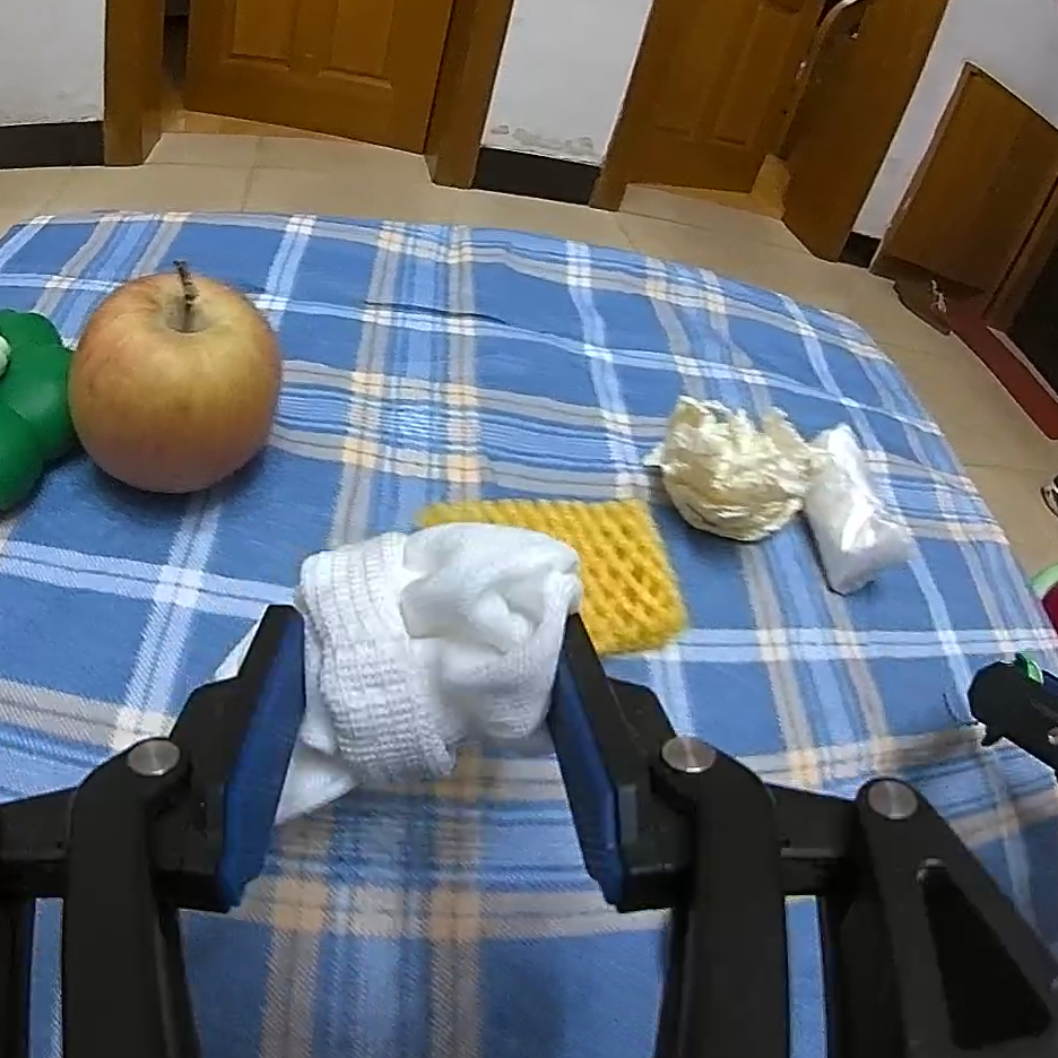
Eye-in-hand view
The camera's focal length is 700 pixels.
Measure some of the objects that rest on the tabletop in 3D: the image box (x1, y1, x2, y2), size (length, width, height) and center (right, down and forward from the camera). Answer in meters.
1. apple: [68, 261, 281, 493]; [0.055, 0.055, 0.057]; [-0.104, -0.034, 0.188] m

